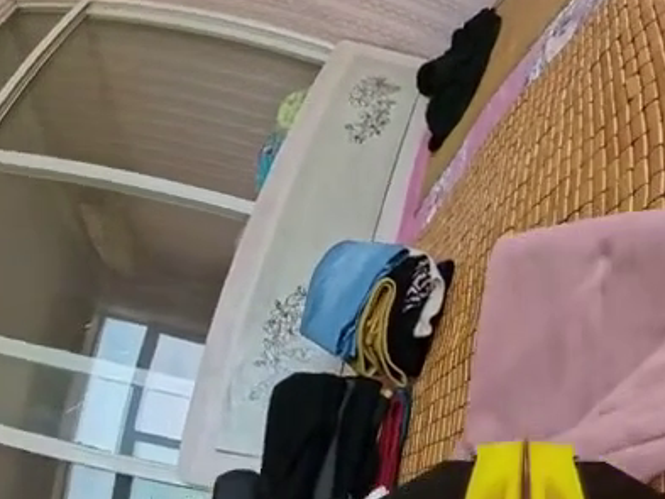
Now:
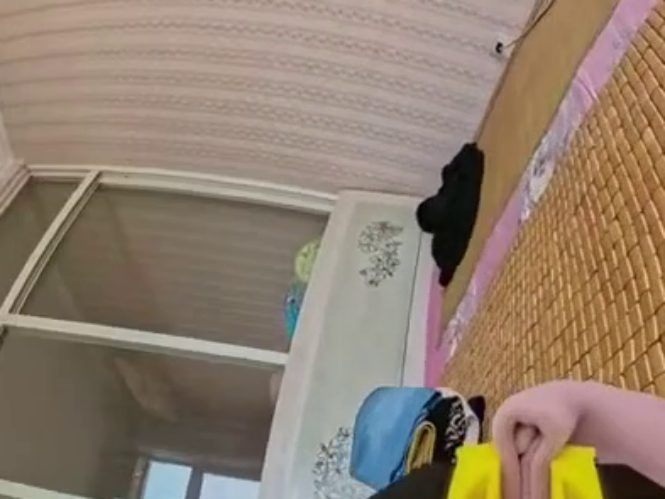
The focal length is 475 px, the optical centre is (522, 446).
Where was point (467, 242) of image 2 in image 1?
[466, 106]
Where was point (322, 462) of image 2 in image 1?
[274, 320]
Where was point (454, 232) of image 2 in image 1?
[454, 96]
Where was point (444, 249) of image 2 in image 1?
[439, 114]
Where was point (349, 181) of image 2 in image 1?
[351, 32]
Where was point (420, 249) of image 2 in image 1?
[414, 111]
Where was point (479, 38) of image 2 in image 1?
out of view
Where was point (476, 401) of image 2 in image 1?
[445, 265]
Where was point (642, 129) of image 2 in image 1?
out of view
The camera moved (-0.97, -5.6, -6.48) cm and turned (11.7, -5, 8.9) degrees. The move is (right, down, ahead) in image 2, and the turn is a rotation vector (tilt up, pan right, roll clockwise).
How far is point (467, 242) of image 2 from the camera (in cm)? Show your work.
In image 1: (466, 106)
Lens distortion: too large to triangulate
Depth ≈ 150.4 cm
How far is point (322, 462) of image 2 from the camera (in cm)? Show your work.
In image 1: (274, 320)
Lens distortion: too large to triangulate
Depth ≈ 149.5 cm
